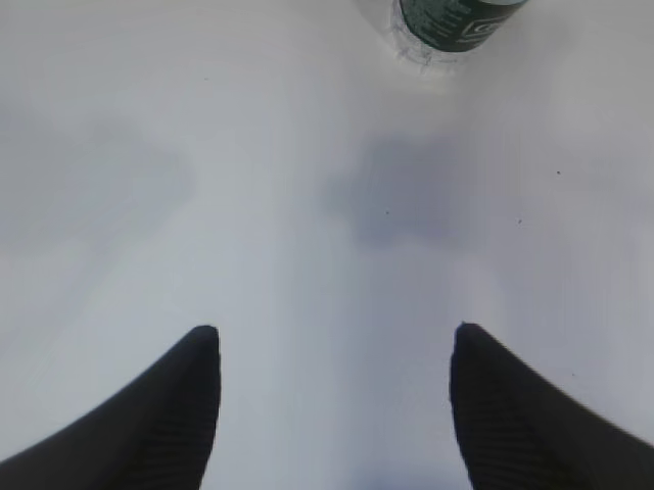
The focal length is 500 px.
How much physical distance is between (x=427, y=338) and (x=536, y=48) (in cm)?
19.6

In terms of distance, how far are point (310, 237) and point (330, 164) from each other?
0.04 meters

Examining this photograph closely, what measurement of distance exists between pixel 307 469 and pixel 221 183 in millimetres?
170

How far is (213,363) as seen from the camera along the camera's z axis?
0.362 ft

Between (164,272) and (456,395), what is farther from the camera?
(164,272)

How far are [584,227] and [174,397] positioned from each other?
30.1cm

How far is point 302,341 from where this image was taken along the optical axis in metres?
0.29

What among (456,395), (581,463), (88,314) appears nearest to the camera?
(581,463)

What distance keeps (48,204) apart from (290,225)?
13.3cm

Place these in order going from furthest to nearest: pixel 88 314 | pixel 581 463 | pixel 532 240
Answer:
pixel 532 240, pixel 88 314, pixel 581 463

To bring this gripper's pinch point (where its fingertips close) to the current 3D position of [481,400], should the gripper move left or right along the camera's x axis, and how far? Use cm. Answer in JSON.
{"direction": "right", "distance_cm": 2.8}

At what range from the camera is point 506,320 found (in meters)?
0.31

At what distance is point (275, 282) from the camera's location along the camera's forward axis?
292mm

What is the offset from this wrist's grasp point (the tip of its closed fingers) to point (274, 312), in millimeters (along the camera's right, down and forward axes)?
(-33, 17, 170)

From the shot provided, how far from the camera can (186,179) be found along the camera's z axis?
28.9cm

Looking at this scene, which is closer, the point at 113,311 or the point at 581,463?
the point at 581,463

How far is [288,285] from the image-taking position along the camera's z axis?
292 millimetres

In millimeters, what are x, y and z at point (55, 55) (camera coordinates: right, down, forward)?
(-151, -97, 283)

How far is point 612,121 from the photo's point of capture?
0.33 meters

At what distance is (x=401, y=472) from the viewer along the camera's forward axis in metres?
0.29

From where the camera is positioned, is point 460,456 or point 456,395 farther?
point 460,456

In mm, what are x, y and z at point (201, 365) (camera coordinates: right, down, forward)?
(-25, 28, 102)

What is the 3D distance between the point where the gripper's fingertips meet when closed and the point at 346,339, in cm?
17.8

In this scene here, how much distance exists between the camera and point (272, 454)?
0.936ft

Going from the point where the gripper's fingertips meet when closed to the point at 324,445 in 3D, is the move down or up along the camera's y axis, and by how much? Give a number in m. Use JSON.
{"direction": "down", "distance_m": 0.093}

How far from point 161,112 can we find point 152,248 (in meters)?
0.08

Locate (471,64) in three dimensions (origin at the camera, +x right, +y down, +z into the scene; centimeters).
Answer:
(9.0, -10.3, 31.7)
